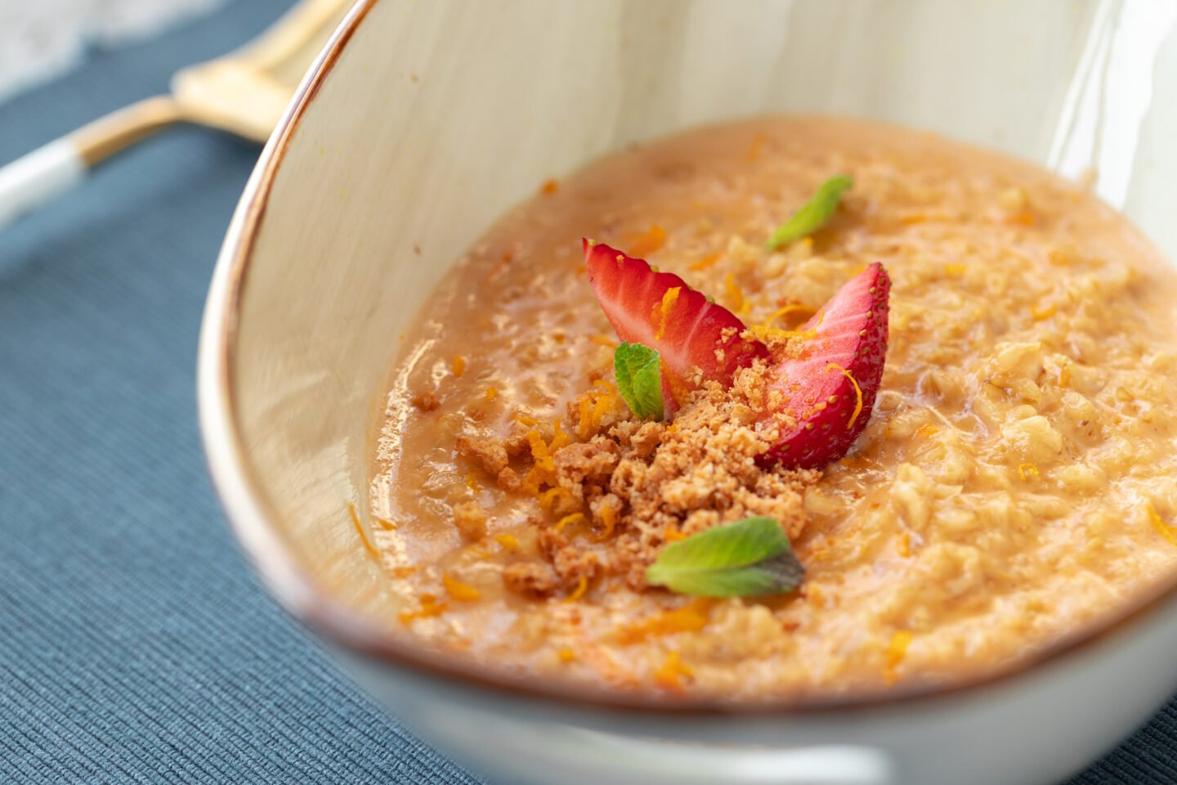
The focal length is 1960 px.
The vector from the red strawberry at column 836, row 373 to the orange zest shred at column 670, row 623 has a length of 4.4 centimeters.
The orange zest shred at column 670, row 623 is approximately 0.3 centimeters in width.
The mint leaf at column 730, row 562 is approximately 0.9 centimeters in width.
